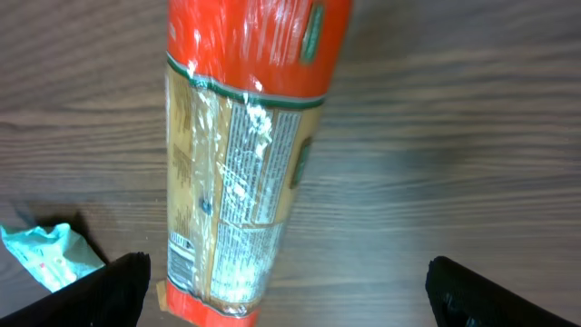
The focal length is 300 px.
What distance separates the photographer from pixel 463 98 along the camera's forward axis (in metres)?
0.148

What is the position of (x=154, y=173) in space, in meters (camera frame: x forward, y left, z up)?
(0.217, 0.098, -0.009)

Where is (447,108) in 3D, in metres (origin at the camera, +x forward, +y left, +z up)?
(0.152, -0.083, 0.028)

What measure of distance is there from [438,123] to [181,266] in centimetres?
20.1

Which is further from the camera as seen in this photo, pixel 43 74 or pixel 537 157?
pixel 43 74

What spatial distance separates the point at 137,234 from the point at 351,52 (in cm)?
23.1

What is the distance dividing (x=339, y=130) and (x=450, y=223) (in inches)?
3.77

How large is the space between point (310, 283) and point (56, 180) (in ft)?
0.748

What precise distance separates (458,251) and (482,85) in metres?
0.113

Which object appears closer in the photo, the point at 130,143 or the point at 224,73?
the point at 224,73

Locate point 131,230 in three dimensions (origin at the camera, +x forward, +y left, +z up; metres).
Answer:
(0.255, 0.137, -0.059)

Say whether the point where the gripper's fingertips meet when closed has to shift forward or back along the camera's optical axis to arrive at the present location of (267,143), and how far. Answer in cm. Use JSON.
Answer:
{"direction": "forward", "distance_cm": 4.7}

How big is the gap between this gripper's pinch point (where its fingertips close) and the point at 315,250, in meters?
0.133

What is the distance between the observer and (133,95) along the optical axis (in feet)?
0.611

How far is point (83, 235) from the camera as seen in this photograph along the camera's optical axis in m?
0.274

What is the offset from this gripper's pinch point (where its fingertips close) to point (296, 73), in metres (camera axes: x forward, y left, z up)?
(0.029, -0.004, 0.072)

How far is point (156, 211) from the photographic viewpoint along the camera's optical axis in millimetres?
237

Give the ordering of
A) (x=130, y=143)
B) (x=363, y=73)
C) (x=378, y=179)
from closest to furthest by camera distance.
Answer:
(x=363, y=73), (x=378, y=179), (x=130, y=143)

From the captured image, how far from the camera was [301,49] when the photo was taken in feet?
0.388

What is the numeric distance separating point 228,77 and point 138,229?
190 millimetres

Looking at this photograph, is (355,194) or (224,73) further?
(355,194)

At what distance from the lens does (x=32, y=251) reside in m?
0.251

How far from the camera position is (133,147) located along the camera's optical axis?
0.682ft

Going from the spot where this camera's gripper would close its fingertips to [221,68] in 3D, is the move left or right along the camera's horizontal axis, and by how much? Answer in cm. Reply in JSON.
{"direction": "left", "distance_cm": 2.8}

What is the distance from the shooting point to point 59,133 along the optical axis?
0.216m

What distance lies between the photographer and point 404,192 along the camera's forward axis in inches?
7.18

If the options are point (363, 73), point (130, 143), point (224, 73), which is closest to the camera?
point (224, 73)
